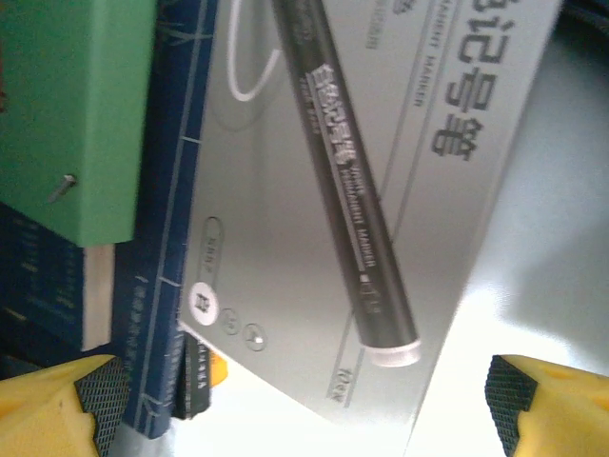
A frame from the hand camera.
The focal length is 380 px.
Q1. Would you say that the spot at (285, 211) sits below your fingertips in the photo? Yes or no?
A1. No.

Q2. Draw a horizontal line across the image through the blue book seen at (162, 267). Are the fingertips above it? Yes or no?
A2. No.

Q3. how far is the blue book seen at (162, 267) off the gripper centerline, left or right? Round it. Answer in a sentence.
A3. The sideways correction needed to align the end effector with the blue book seen at (162, 267) is 5 centimeters left.

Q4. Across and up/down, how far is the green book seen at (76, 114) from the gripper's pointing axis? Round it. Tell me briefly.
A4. Shift 7 centimeters left and 6 centimeters up.

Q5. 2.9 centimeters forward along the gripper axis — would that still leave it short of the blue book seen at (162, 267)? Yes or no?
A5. yes

